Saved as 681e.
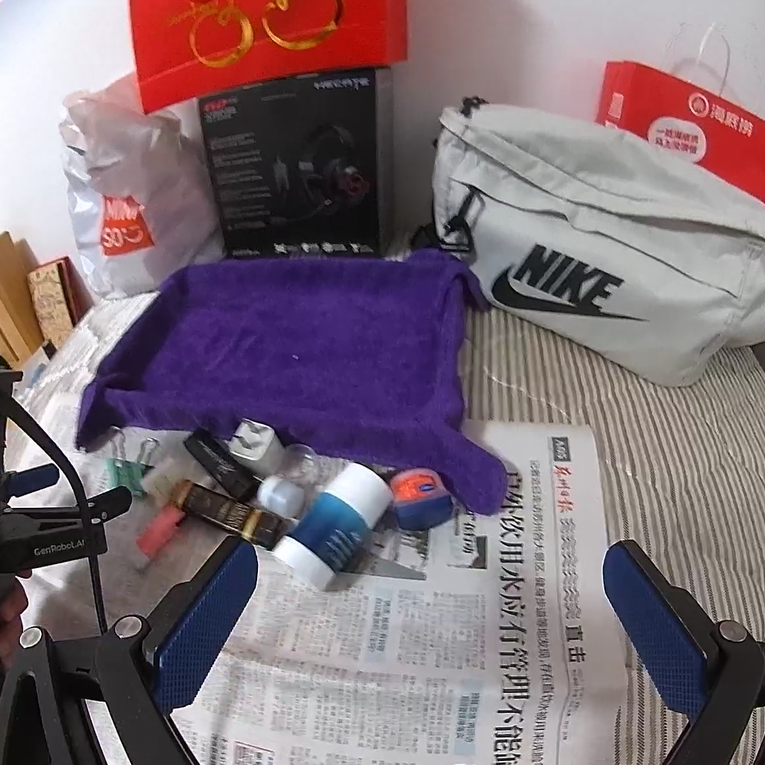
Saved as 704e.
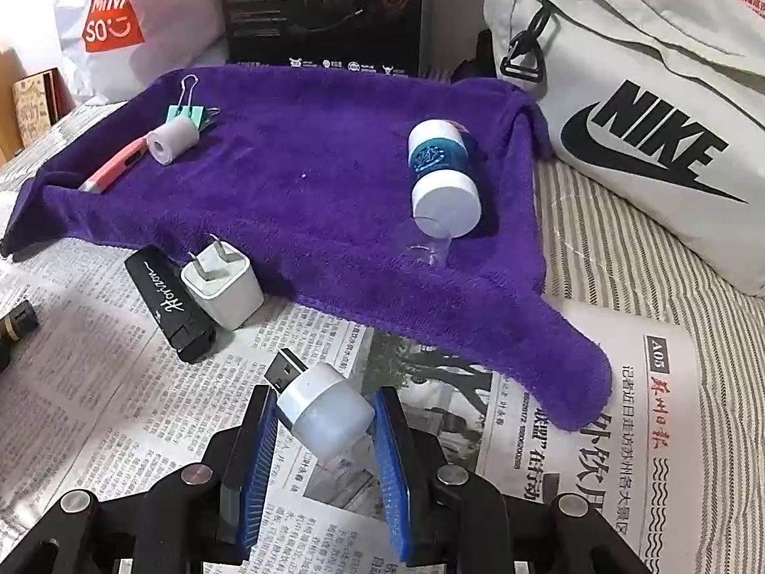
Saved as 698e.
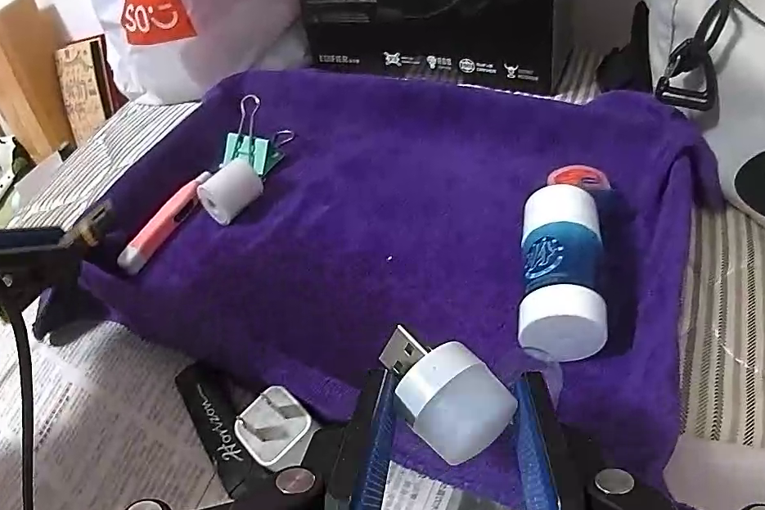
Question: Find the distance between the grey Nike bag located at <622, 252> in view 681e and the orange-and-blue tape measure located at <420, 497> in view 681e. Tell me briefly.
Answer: Estimated: 24.7 cm.

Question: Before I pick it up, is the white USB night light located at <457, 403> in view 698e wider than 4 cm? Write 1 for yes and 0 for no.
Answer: 0

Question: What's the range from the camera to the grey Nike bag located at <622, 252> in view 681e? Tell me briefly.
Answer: 28.3 cm.

